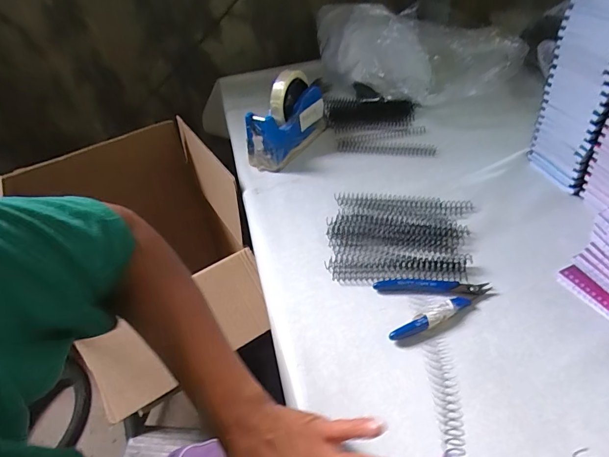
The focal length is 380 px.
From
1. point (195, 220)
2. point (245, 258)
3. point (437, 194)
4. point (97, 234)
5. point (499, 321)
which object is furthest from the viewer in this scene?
point (195, 220)

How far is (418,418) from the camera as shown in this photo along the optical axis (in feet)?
1.07

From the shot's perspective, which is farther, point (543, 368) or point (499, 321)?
point (499, 321)

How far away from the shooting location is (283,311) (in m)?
0.42

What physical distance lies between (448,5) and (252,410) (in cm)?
110.6

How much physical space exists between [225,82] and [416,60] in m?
0.45

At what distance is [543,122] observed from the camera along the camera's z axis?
20.89 inches

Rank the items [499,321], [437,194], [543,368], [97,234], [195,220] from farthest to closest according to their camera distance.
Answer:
[195,220] > [437,194] > [499,321] > [543,368] > [97,234]

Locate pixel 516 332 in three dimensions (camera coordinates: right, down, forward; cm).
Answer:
(20.8, 10.2, 37.5)

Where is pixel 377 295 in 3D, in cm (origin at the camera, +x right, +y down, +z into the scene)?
(8.0, 7.4, 42.0)

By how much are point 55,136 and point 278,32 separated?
25.62 inches

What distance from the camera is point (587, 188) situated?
19.40 inches

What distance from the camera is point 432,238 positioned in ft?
1.55

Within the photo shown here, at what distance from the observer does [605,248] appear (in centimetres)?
39.7

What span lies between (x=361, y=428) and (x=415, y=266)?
221mm

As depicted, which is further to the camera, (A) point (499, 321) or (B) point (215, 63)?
(B) point (215, 63)

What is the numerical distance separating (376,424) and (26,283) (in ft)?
0.79

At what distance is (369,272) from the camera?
446 millimetres

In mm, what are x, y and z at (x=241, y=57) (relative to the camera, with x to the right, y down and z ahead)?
(-177, -477, 1066)

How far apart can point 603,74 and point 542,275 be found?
0.764ft

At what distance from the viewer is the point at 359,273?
44.8cm

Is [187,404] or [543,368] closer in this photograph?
[543,368]

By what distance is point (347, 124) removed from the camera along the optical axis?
68.7 cm
